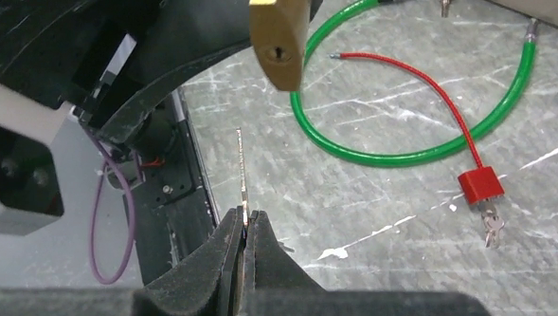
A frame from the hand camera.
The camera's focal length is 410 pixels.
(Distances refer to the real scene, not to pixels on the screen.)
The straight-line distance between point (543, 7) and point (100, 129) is 46.2 cm.
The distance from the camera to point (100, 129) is 19.9 cm.
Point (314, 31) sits 58.0 cm from the camera.
